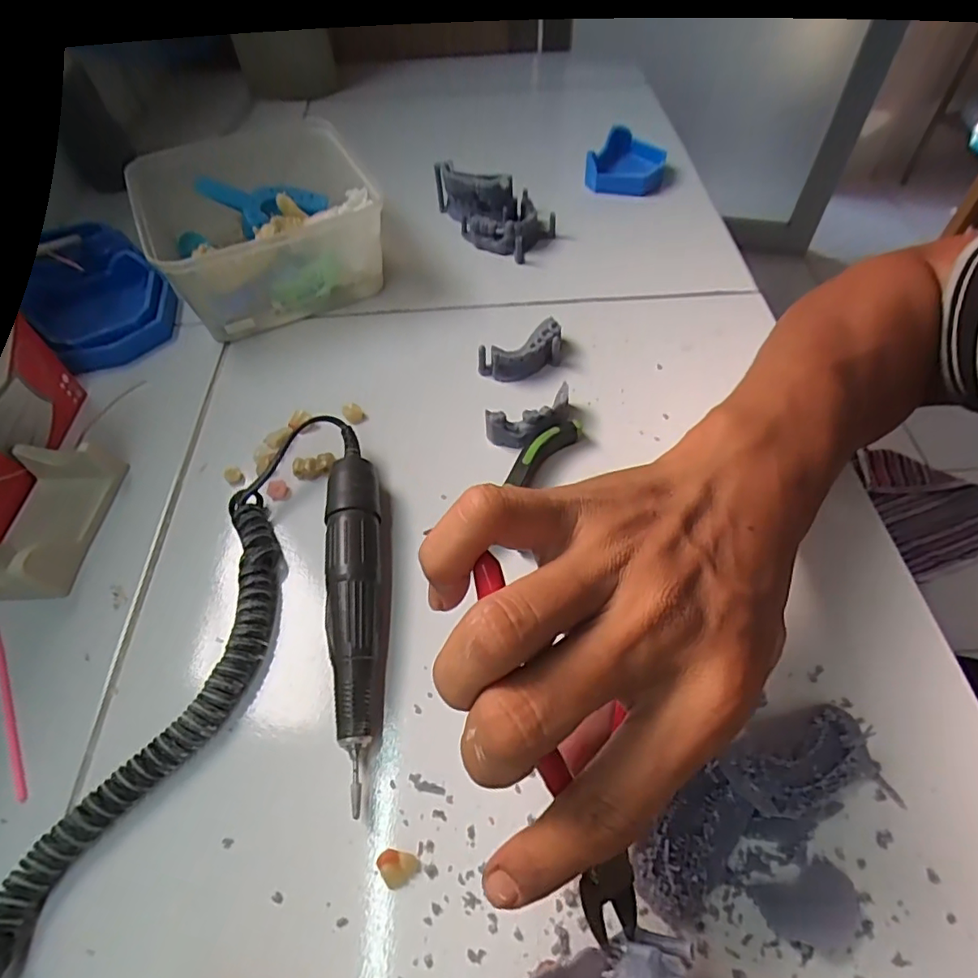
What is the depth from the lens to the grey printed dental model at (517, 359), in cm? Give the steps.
Edges: (478, 372), (562, 337)
True span parallel to the image plane ≈ 6.0 cm
Span in pixels = sqrt((562 - 478)^2 + (372 - 337)^2) = 91 px
Focal length ≈ 570 px
Depth = focal length * true span / span in pixels = 570 * 6.0 / 91 = 37.6 cm
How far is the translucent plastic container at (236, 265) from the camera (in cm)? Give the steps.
Edges: (145, 256), (374, 184)
True span parallel to the image plane ≈ 18.9 cm
Span in pixels = sqrt((374 - 145)^2 + (256 - 184)^2) = 240 px
Depth = focal length * true span / span in pixels = 570 * 18.9 / 240 = 44.9 cm
